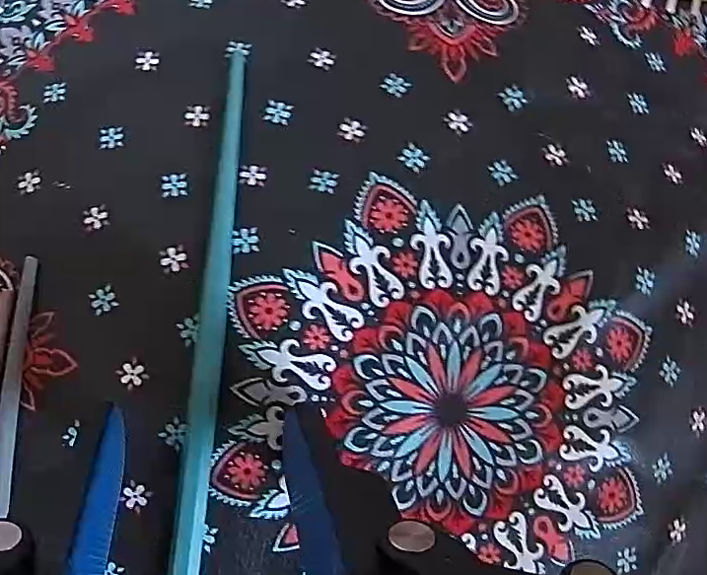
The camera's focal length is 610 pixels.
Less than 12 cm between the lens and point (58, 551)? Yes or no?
Yes.

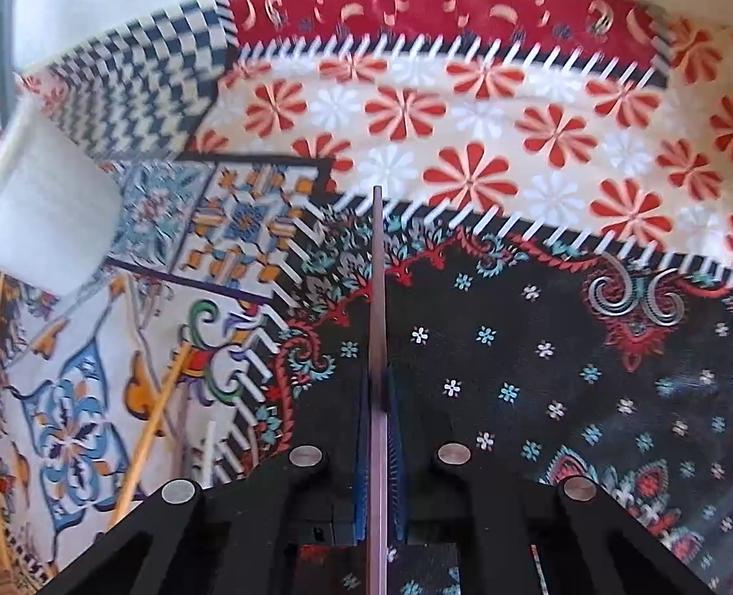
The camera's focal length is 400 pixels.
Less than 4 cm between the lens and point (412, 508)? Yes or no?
No.

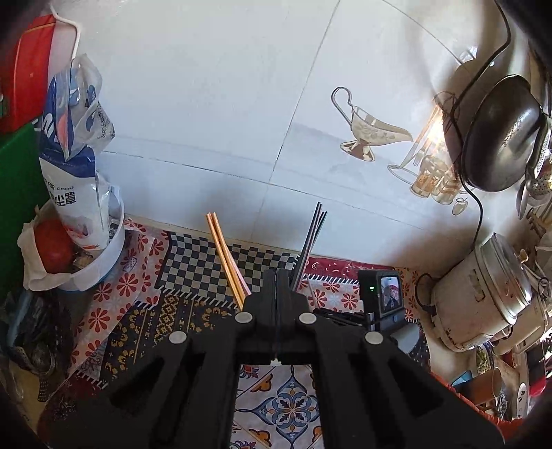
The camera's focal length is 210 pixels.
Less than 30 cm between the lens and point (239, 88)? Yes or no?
Yes.

